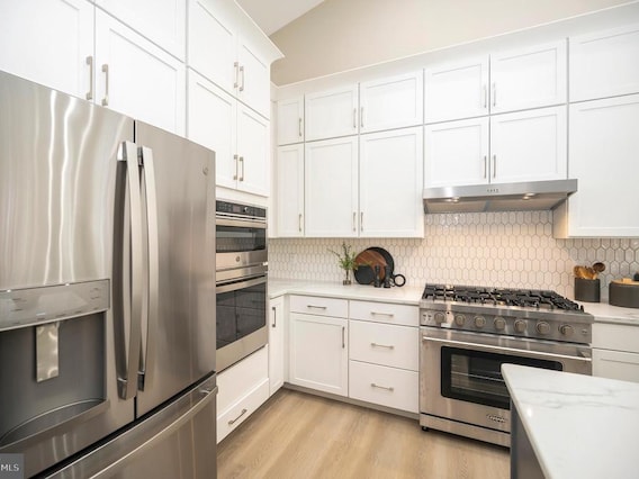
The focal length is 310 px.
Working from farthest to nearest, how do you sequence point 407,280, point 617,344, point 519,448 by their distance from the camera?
point 407,280, point 617,344, point 519,448

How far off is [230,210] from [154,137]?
813mm

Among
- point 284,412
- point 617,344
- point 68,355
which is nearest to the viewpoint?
point 68,355

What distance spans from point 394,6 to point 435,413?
3.44m

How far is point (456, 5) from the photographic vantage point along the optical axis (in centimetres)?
273

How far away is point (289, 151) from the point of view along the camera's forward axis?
9.69 feet

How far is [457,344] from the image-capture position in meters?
2.13

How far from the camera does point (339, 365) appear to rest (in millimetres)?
2499

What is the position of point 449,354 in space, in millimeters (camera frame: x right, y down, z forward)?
(874, 780, 2147)

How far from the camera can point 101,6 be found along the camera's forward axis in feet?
3.97

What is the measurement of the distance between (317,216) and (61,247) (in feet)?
7.18

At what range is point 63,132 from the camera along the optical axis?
797 millimetres

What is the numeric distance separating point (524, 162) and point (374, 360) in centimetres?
179

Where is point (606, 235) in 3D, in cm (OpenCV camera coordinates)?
(185, -3, 209)

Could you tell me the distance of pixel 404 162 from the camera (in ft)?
8.41

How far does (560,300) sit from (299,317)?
1.83m

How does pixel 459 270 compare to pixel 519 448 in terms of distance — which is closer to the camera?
pixel 519 448

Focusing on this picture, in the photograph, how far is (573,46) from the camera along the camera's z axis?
2128 millimetres

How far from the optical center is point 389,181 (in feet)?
8.59

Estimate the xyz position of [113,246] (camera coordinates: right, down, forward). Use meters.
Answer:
(-0.63, 0.02, 0.91)

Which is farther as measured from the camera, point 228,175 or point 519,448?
point 228,175

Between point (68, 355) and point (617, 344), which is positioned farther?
point (617, 344)

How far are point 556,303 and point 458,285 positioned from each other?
737 millimetres
